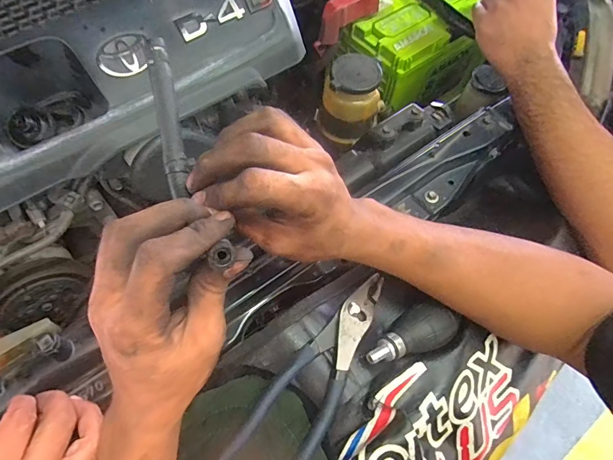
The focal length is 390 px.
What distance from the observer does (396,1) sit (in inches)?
25.67

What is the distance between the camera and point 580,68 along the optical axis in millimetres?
589

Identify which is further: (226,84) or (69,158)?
(226,84)

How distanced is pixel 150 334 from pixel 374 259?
18.8cm

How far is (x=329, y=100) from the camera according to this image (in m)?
0.513

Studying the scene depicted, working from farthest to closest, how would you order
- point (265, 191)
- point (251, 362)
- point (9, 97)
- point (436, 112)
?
point (436, 112) → point (9, 97) → point (251, 362) → point (265, 191)

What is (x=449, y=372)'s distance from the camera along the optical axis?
0.343 metres

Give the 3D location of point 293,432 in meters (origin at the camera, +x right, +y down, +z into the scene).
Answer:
(-0.012, 0.172, 0.327)

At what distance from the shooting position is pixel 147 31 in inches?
17.83

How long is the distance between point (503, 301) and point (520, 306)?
0.045 feet

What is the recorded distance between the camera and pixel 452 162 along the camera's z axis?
0.470 metres

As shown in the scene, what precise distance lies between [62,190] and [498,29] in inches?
22.27

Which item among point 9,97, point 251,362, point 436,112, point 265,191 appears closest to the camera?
point 265,191

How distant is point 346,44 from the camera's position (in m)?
0.652

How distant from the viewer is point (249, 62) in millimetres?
506

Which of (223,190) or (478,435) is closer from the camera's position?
(223,190)

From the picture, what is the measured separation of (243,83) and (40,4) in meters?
0.240

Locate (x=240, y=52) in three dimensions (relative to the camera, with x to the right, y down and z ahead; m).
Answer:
(-0.086, -0.229, 0.497)

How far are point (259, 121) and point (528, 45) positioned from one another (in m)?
0.390

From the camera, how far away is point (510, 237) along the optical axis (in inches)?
13.92

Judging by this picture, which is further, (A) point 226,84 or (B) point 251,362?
(A) point 226,84

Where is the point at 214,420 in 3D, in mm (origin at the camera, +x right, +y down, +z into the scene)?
(-76, 158, 320)

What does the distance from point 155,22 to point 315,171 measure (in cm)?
35.0
